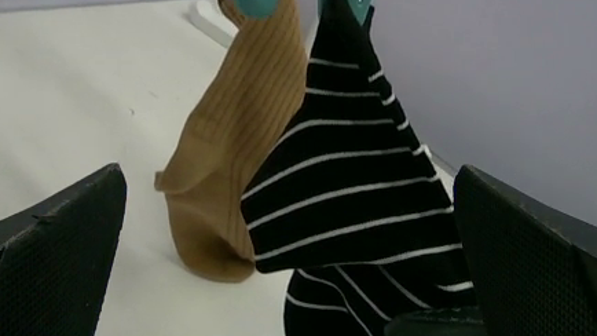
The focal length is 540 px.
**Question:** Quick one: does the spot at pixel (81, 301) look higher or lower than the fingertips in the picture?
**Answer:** Lower.

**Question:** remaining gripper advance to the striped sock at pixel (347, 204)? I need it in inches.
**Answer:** 0.4 inches.

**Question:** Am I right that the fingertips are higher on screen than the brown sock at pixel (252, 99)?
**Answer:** No.

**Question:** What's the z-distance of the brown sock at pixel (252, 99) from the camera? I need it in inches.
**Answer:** 12.1 inches.

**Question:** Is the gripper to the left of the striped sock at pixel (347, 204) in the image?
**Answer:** Yes.

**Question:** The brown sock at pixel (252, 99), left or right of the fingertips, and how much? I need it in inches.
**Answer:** Left 0.9 inches.

